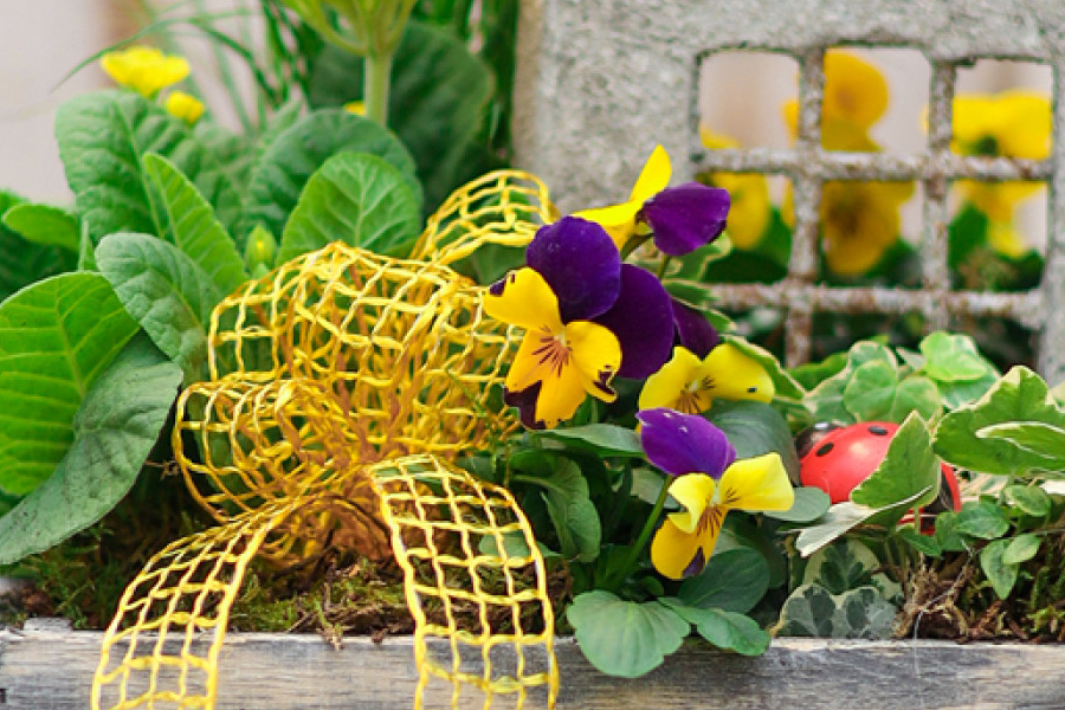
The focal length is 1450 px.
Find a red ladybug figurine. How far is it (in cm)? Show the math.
Location: (858, 460)
Opposite edges: (795, 440), (959, 495)
Apparent size = sqrt((959 - 795)^2 + (495 - 440)^2) = 173 px
True size ≈ 4.8 cm
Depth = focal length * true size / apparent size = 1450 * 4.8 / 173 = 40.2 cm
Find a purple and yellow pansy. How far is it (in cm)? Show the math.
Location: (704, 486)
Opposite edges: (696, 415), (705, 565)
Apparent size = sqrt((705 - 696)^2 + (565 - 415)^2) = 150 px
True size ≈ 3.6 cm
Depth = focal length * true size / apparent size = 1450 * 3.6 / 150 = 34.8 cm
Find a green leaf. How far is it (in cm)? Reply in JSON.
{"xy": [86, 460], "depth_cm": 37.8}
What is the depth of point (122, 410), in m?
0.37
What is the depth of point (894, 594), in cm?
38.0
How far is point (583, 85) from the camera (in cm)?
47.8
